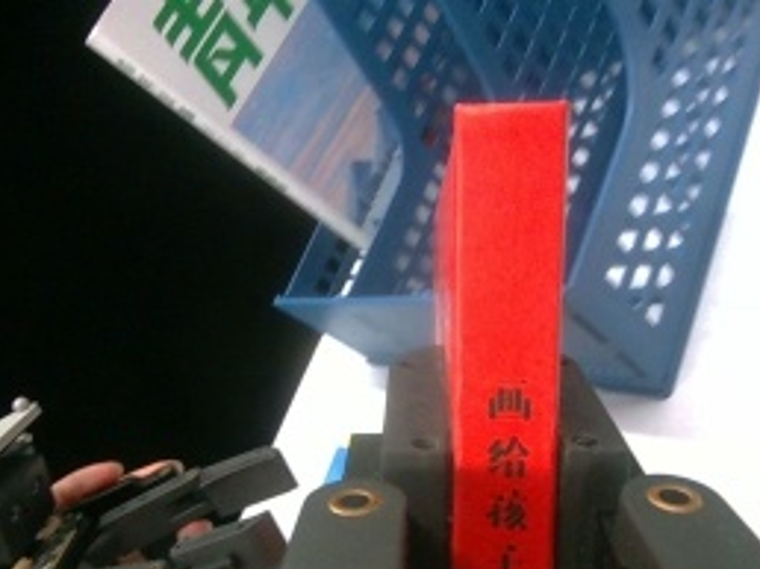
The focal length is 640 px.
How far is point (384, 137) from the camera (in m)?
0.40
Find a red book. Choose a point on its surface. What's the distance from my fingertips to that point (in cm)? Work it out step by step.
Where the fingertips would meet: at (471, 392), depth: about 11.2 cm
Red book: at (502, 201), depth: about 7.7 cm
Forward = object depth - fingertip depth = 7.7 - 11.2 = -3.5 cm
Right of the fingertips: about 0.1 cm
Down from the fingertips: about -2.5 cm
Total distance = sqrt(forward^2 + right^2 + down^2) = sqrt((-3.5)^2 + 0.1^2 + (-2.5)^2) = 4.3 cm
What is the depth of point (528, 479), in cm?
8.2
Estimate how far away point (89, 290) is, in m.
1.14
